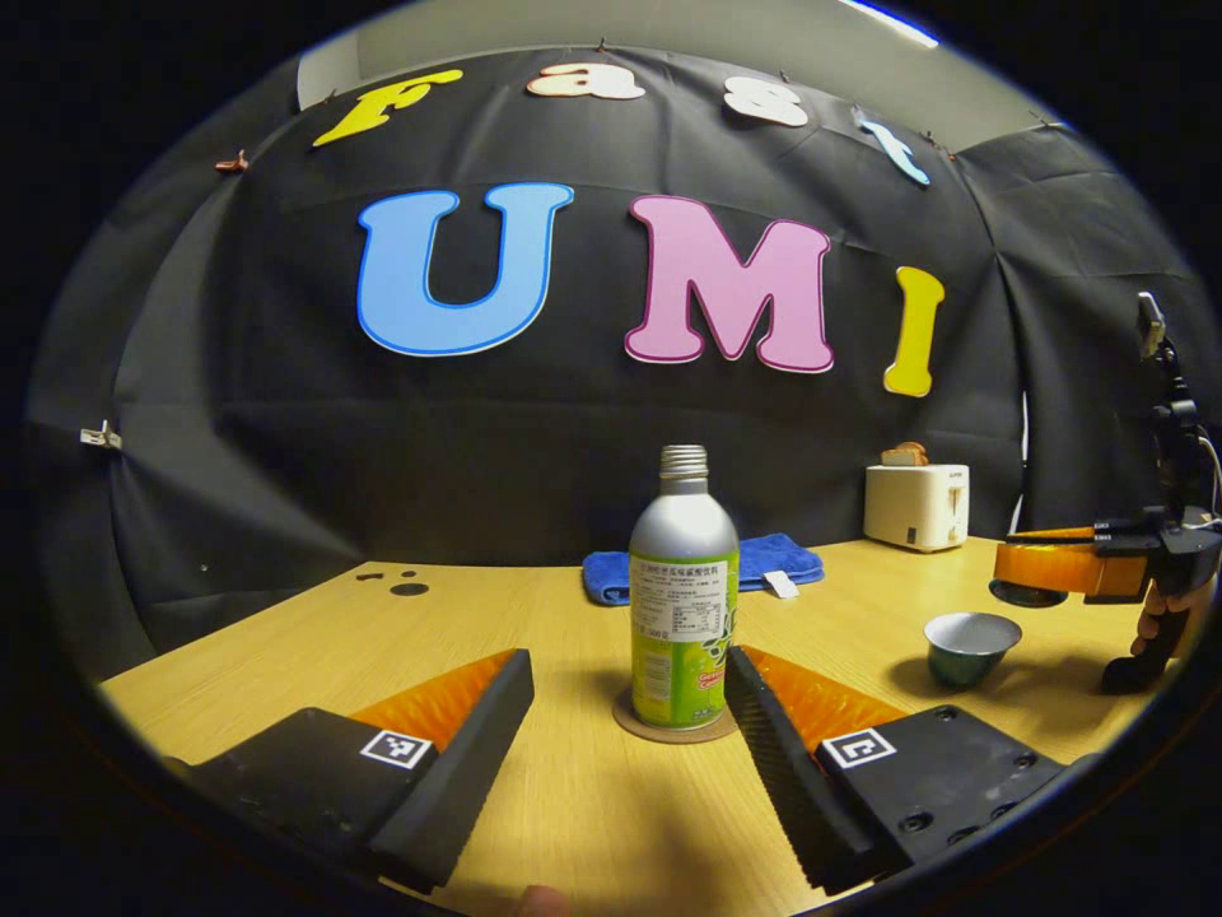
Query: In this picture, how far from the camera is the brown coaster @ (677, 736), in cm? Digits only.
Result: 19.2
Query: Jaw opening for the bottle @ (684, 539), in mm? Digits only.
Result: 57
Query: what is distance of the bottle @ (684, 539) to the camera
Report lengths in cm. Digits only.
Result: 19.6
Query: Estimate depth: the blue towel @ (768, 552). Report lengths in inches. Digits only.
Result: 23.0
